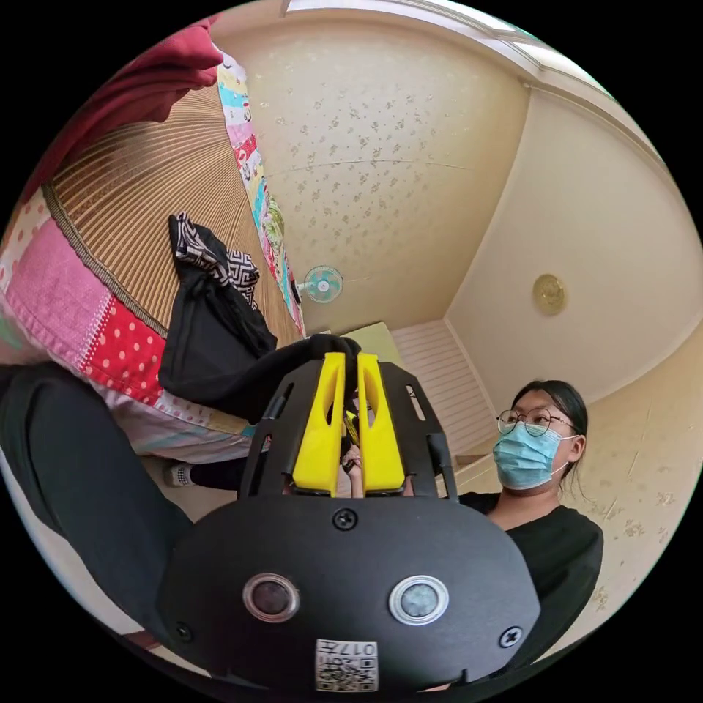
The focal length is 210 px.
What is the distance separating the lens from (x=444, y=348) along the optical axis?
11.406 ft

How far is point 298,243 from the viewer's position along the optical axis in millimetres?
1784

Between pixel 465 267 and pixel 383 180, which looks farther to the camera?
pixel 465 267

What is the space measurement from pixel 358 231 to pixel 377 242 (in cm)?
26.9

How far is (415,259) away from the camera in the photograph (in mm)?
2322

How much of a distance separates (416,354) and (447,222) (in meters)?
2.126

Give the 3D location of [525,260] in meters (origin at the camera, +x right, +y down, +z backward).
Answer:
(1.887, -1.087, -1.669)

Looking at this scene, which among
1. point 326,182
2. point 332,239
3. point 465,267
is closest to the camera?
point 326,182

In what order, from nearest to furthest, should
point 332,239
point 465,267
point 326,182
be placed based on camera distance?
point 326,182
point 332,239
point 465,267

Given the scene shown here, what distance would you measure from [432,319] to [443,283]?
36.12 inches

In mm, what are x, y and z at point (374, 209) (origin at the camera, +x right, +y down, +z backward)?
(185, -1412, -1666)

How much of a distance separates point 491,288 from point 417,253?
113.3cm

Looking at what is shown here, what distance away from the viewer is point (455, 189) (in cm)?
152.4

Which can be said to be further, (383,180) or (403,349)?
(403,349)

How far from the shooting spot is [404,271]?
245.9 centimetres

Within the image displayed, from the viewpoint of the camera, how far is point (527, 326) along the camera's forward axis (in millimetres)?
1990

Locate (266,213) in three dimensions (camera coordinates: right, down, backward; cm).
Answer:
(-64.2, -104.5, -119.4)

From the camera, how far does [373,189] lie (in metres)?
1.479

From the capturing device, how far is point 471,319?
2.966 metres

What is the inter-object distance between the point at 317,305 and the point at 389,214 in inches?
55.57

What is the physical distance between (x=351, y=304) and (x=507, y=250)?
7.030 ft

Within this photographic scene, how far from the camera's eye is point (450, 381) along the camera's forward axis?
10.731 ft

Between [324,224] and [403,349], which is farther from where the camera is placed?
[403,349]
